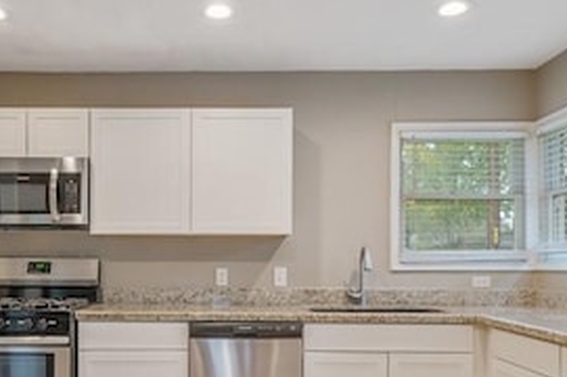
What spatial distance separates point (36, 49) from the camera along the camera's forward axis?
11.2 feet

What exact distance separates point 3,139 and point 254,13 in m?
1.74

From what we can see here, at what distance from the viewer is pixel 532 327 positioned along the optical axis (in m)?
2.76

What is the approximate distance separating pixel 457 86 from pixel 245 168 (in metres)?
1.54

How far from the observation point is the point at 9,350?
9.85 feet

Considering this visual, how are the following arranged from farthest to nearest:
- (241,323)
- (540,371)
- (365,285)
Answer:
(365,285) → (241,323) → (540,371)

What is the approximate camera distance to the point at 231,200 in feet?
11.9

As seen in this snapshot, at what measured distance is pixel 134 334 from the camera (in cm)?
317

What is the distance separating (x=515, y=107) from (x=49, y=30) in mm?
2963

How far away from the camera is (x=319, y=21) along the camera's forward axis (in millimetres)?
3212

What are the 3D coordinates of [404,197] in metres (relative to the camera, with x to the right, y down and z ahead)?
(0.78, 0.08, 4.07)

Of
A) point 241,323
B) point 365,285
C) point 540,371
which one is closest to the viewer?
point 540,371

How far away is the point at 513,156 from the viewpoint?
418cm

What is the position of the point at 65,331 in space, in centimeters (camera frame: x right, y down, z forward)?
(-120, 79, 305)

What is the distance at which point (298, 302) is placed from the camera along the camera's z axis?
386 centimetres

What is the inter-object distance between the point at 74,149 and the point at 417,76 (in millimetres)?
2280

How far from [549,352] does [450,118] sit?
1.89 meters

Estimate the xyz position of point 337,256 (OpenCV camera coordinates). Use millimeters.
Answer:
(342, 465, 3954)

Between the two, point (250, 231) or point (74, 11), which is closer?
point (74, 11)

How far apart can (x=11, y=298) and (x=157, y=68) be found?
1.76 m

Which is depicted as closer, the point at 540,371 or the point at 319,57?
the point at 540,371

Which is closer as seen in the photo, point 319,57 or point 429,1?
point 429,1

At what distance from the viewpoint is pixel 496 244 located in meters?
4.11
